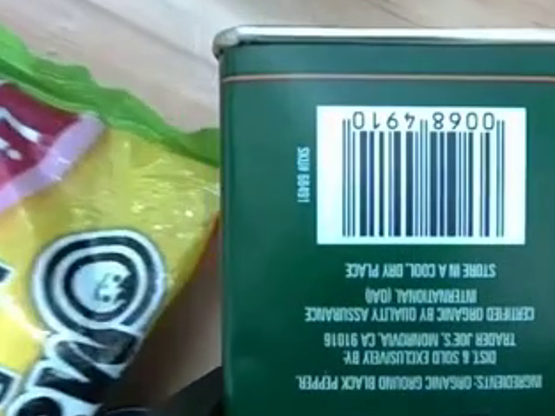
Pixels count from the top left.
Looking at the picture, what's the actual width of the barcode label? 18 millimetres
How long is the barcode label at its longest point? 29 millimetres
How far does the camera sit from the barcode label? 78 millimetres
